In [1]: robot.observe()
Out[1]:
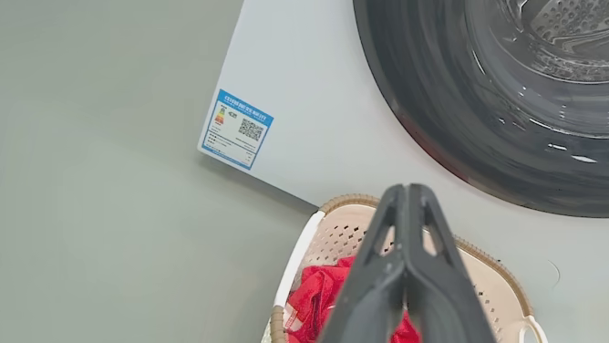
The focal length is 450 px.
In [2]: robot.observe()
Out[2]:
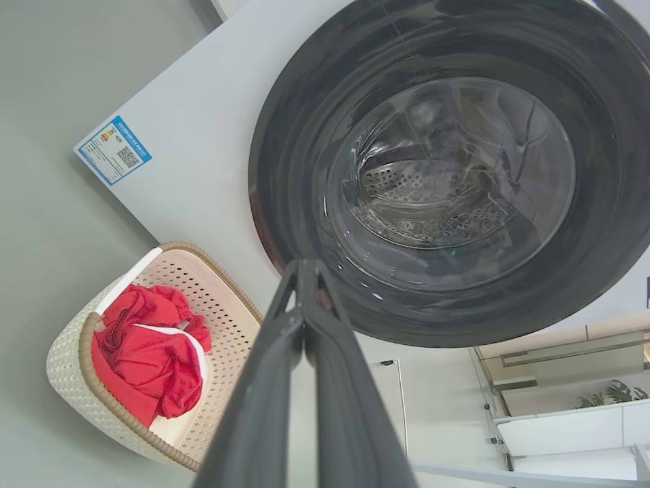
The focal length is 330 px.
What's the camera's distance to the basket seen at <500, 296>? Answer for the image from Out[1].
0.530 m or so.
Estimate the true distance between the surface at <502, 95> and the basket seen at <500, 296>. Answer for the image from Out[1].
Best guess: 0.261 m.
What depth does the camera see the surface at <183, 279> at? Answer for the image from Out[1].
The camera is 0.554 m from the surface at <183, 279>.
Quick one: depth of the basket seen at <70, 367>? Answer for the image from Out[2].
Close to 0.344 m.
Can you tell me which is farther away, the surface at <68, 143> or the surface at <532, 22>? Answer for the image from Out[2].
The surface at <68, 143>.
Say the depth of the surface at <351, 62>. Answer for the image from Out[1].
About 0.485 m.
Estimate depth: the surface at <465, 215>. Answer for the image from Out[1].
Its depth is about 0.570 m.
